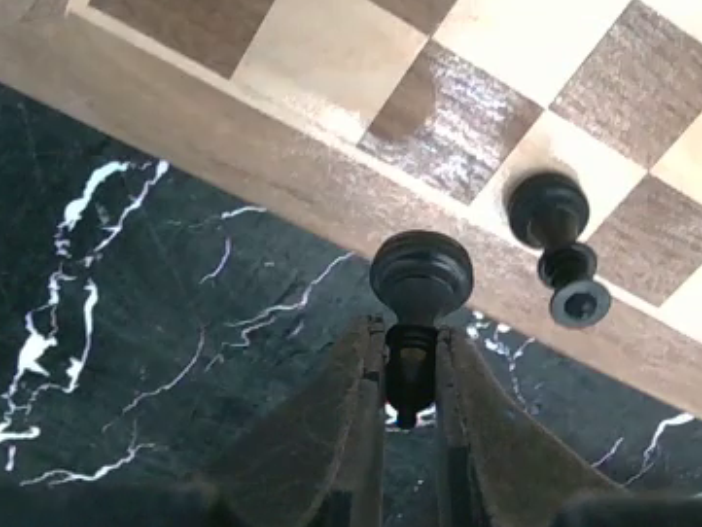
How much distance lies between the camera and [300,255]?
0.234 meters

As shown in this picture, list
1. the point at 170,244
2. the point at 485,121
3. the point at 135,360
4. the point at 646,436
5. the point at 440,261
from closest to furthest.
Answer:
1. the point at 440,261
2. the point at 485,121
3. the point at 170,244
4. the point at 135,360
5. the point at 646,436

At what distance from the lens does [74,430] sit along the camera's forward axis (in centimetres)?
27.4

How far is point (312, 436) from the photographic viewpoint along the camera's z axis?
0.093m

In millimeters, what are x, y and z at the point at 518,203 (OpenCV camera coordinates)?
(39, -14, 190)

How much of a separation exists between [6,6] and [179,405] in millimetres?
138

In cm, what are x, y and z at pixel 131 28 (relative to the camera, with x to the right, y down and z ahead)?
(-4.3, -4.7, 17.1)

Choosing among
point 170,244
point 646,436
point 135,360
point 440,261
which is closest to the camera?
point 440,261

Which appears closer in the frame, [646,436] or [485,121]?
[485,121]

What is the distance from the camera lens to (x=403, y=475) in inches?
11.38

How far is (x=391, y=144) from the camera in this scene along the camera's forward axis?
186 mm

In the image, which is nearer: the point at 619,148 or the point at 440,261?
the point at 440,261

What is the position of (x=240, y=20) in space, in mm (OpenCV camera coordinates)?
(-22, -49, 170)

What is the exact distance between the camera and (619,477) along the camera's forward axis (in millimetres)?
290

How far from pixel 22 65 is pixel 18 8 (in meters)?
0.012

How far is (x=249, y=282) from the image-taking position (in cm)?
24.0

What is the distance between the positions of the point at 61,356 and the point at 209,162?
99 millimetres

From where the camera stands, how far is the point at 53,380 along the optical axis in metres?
0.261

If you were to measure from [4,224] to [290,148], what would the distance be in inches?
3.51

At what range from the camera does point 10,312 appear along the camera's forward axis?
0.806ft

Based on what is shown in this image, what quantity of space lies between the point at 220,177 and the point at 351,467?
0.389 ft

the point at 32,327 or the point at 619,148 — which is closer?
the point at 619,148

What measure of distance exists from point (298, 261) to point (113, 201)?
51mm
